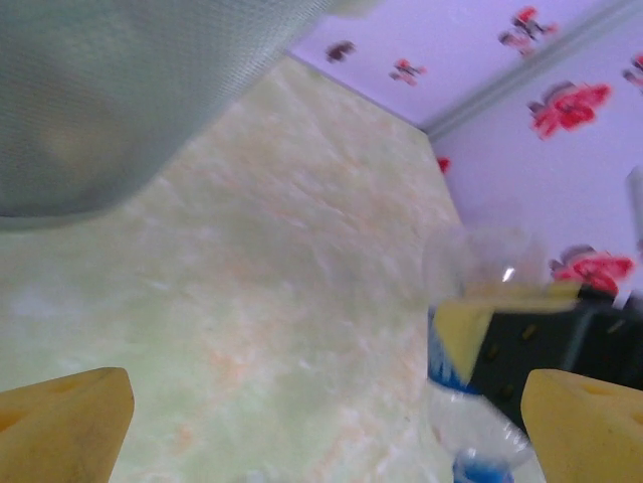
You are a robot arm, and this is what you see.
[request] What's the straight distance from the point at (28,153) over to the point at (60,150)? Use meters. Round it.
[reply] About 0.01 m apart.
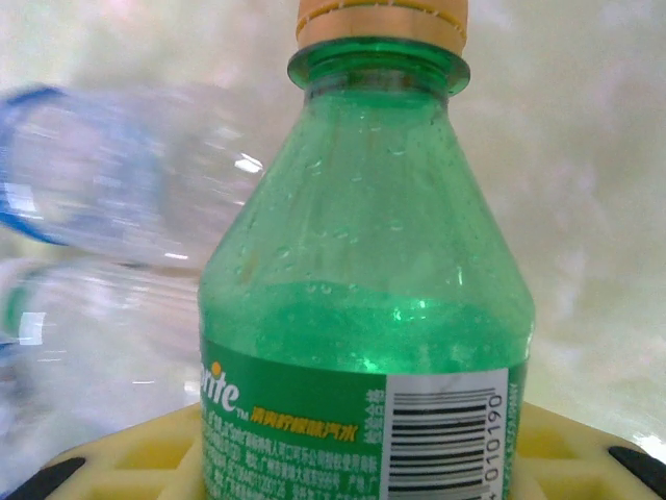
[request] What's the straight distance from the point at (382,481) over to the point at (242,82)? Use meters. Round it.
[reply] About 0.17 m apart.
